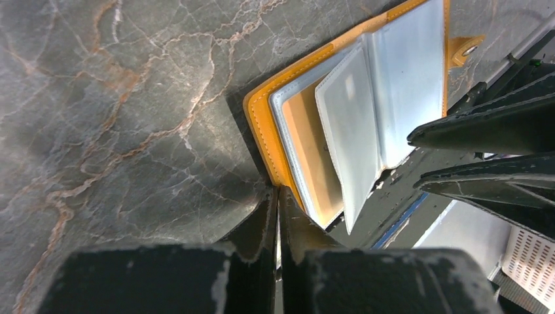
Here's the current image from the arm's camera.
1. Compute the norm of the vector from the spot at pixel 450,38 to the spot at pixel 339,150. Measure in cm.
15.0
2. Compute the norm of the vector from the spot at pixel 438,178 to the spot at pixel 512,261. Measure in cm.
67.1
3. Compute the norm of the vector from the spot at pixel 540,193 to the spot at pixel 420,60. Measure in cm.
9.8
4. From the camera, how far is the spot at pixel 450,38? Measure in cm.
21.2
